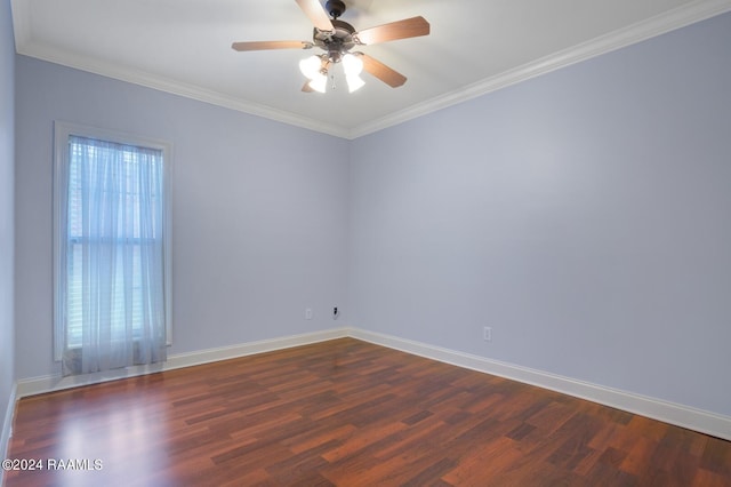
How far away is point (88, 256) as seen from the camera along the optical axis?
307 cm

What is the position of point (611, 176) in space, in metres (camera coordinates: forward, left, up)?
(2.78, -1.80, 0.49)

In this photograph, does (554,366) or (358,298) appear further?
(358,298)

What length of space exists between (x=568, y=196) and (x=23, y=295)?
4.25 metres

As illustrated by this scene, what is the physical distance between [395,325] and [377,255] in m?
0.86

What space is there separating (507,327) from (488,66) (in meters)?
2.26

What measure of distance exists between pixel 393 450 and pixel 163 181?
2982 millimetres

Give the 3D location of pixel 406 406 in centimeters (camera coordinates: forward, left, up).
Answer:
(274, -29, -117)

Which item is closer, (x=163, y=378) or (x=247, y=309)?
(x=163, y=378)

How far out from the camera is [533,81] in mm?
3227

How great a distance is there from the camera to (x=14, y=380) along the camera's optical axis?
2.73m

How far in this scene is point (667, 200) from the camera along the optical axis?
2.54 metres

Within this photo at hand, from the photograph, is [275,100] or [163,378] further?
[275,100]

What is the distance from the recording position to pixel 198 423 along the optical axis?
7.98 ft

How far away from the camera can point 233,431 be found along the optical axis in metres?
2.33

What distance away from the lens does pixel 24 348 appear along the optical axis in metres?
2.86

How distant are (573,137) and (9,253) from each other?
396cm

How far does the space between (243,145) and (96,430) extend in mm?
2791

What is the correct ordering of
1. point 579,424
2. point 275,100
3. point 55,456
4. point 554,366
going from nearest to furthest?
point 55,456, point 579,424, point 554,366, point 275,100

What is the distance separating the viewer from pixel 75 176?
304 cm

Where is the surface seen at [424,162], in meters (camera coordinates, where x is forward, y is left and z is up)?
(4.11, -0.64, 0.87)

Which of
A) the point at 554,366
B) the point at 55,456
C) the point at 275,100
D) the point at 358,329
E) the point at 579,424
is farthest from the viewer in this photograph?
the point at 358,329

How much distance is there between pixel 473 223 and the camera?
12.0 feet
